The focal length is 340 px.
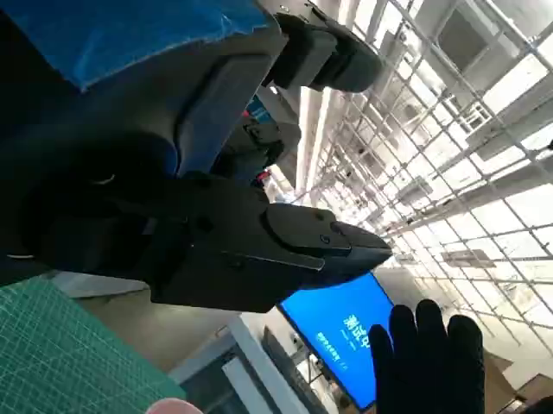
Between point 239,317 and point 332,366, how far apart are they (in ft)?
1.278

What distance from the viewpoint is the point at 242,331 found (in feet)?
3.419

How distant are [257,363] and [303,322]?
0.220 m

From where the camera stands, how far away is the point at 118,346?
17.65 inches

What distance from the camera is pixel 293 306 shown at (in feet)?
3.745

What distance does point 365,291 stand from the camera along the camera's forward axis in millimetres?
1214

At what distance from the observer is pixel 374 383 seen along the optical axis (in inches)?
46.59

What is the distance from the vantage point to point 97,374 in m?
0.380

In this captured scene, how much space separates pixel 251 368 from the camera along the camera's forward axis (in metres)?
1.018

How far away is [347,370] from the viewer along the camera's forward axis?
1.176 meters

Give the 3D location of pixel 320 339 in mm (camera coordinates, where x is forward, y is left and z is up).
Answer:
(1167, -155, -451)

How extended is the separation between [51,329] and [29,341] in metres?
0.034

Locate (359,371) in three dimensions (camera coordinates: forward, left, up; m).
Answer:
(1.182, -0.297, -0.570)

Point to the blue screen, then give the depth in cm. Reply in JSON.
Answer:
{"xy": [350, 341], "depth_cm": 119.1}

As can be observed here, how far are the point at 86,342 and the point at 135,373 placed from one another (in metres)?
0.083
